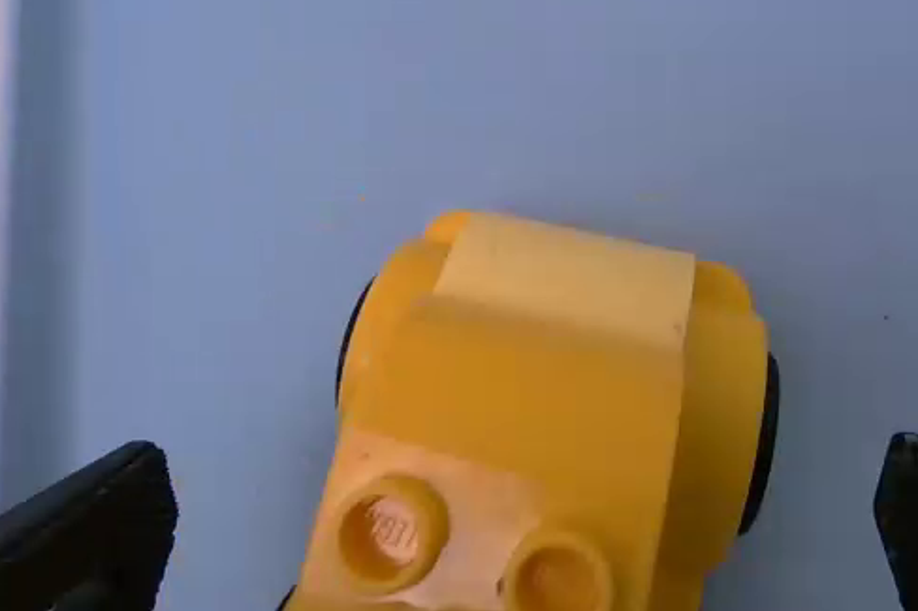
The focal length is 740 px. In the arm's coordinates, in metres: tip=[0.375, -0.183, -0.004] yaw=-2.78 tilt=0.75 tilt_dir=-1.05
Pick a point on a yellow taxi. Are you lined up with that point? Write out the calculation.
Yellow taxi: at (535, 391)
Where the gripper would land if it went straight down: (523, 480)
Error right in the image ≈ 0.004 m
Error up in the image ≈ 0.010 m
Image right, in the arm's axes = (cos(yaw), sin(yaw)) = (cos(-2.78), sin(-2.78)) = (-0.935, -0.354)
Image up, in the arm's axes = (-sin(yaw), cos(yaw)) = (0.354, -0.935)
Move = error right · image right + error up · image up = 0.004 · (-0.935, -0.354) + 0.010 · (0.354, -0.935) = (0.000, -0.011) m
New position = tip + move = (0.375, -0.183) + (0.000, -0.011) = (0.375, -0.194) m
Distance to move = √(0.000² + (-0.011)²) = 0.011 m
Lined up (within 0.02 m)? 0.011 < 0.02, so yes
